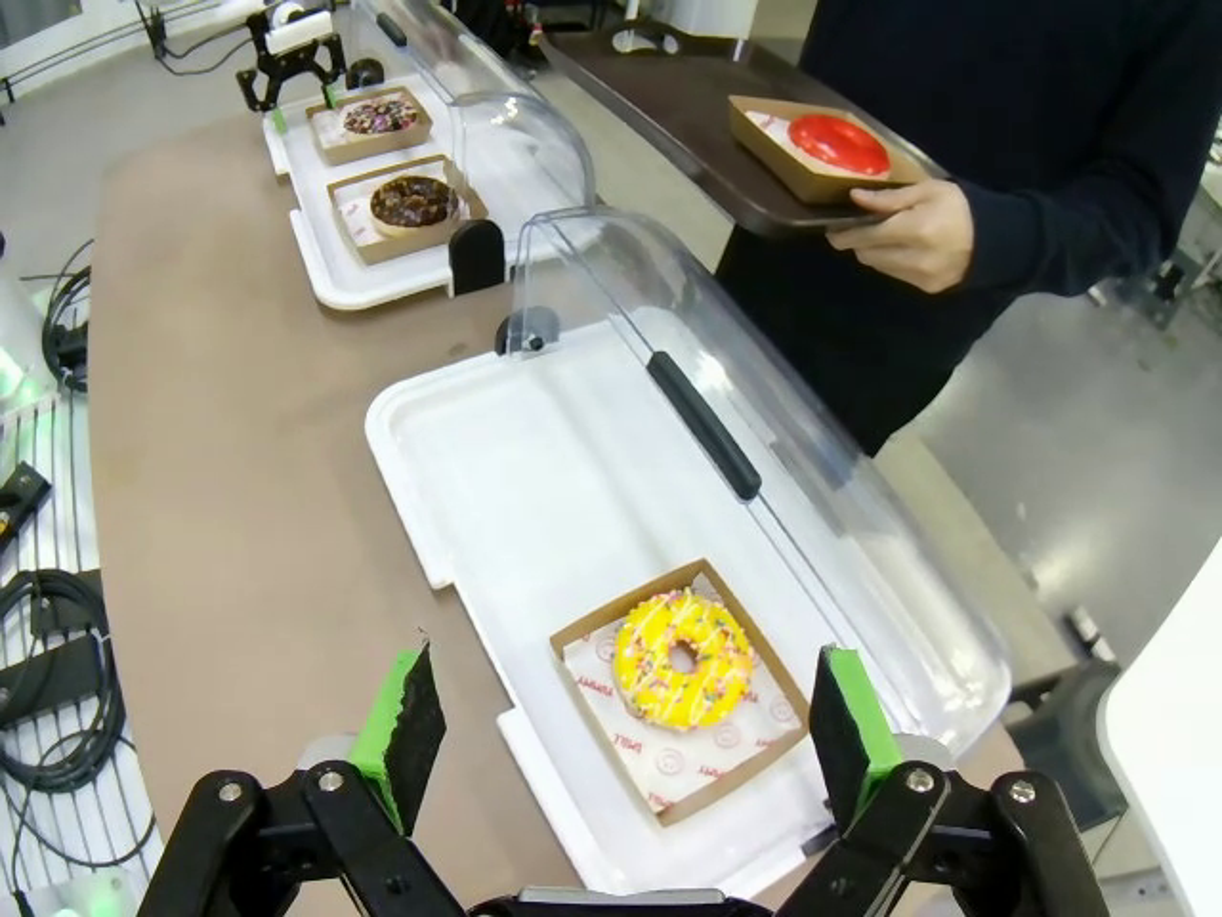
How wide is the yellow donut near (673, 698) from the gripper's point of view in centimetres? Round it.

9 centimeters

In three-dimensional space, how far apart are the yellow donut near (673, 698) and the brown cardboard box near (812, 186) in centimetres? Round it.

34 centimeters

